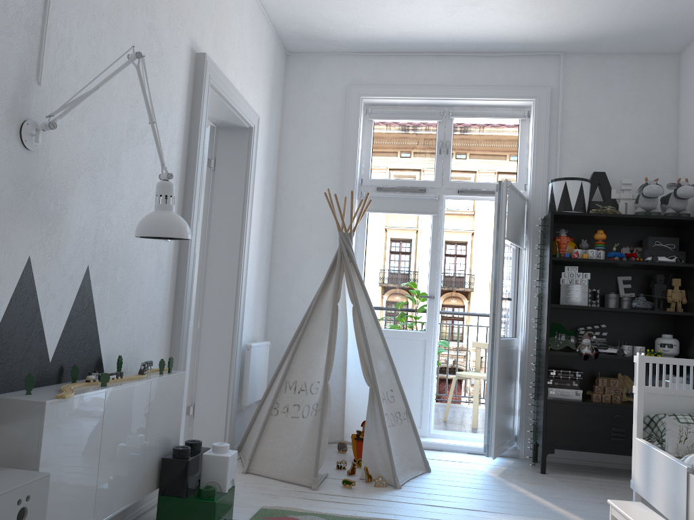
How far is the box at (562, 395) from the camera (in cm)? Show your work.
Opposite edges: (548, 393), (582, 395)
Physical size ≈ 22.7 cm
Size in pixels = sqrt((582 - 548)^2 + (395 - 393)^2) = 34 px
Focal length ≈ 600 px
Depth = focal length * physical size / size in pixels = 600 * 22.7 / 34 = 400.6 cm
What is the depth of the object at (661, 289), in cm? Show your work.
Opposite edges: (661, 273), (656, 310)
Physical size ≈ 24.3 cm
Size in pixels = sqrt((661 - 656)^2 + (310 - 273)^2) = 37 px
Depth = focal length * physical size / size in pixels = 600 * 24.3 / 37 = 394.1 cm
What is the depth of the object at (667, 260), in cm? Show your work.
Opposite edges: (644, 258), (684, 260)
Physical size ≈ 25.8 cm
Size in pixels = sqrt((684 - 644)^2 + (260 - 258)^2) = 40 px
Depth = focal length * physical size / size in pixels = 600 * 25.8 / 40 = 387.0 cm
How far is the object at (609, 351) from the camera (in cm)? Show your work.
Opposite edges: (594, 350), (630, 352)
Physical size ≈ 23.2 cm
Size in pixels = sqrt((630 - 594)^2 + (352 - 350)^2) = 36 px
Depth = focal length * physical size / size in pixels = 600 * 23.2 / 36 = 386.7 cm
